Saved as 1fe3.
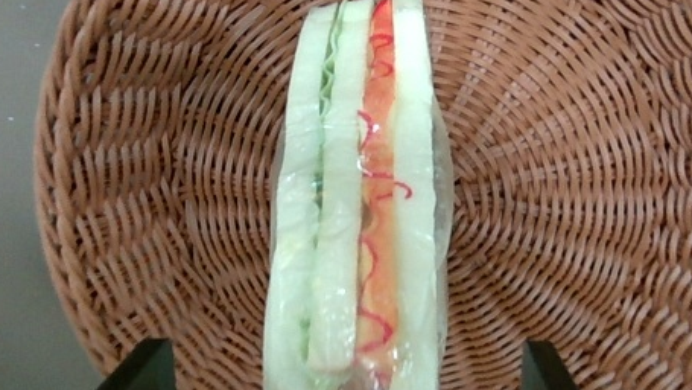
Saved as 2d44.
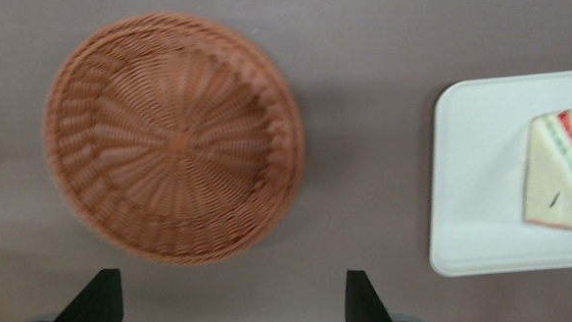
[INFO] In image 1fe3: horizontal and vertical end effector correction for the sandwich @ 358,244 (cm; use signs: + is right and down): 0.1, -2.6
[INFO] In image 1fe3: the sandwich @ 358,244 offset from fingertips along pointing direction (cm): 1.2
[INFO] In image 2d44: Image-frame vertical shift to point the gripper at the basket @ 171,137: up
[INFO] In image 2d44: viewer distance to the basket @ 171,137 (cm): 46.9
